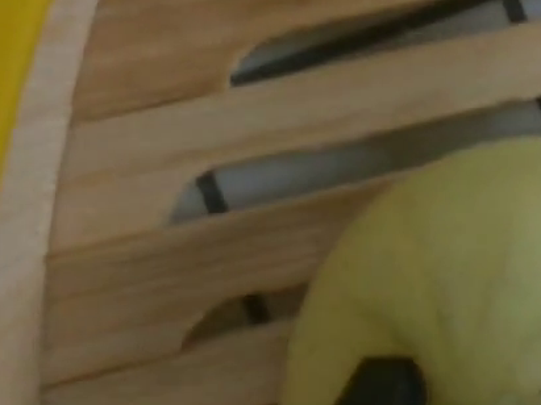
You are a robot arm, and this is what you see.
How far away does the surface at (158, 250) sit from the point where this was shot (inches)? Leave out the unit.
5.4
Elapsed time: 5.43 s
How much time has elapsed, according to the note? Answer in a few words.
5.43 seconds
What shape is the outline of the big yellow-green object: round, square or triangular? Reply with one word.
Round
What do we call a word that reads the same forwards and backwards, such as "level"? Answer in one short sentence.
It is called a palindrome.
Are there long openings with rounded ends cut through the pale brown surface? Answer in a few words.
Yes, there are several.
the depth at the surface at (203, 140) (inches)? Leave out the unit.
5.3
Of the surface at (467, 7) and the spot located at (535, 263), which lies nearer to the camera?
spot located at (535, 263)
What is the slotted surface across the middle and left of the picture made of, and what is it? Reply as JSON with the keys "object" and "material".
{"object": "slatted surface", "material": "wood"}
